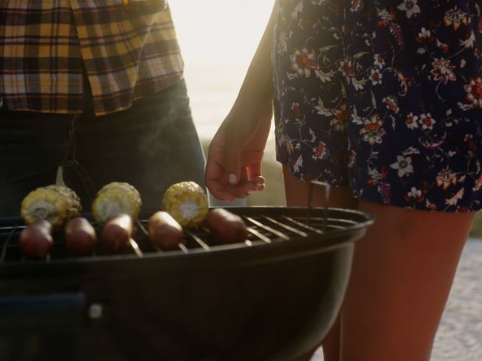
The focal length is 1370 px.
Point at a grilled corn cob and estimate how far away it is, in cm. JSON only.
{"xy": [50, 205], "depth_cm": 178.6}
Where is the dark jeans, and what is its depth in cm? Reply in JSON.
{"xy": [72, 149], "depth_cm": 228.4}
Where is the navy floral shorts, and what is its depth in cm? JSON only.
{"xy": [393, 72], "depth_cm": 186.8}
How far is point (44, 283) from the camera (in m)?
1.456
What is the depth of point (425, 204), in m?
1.867
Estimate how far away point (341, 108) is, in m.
1.950
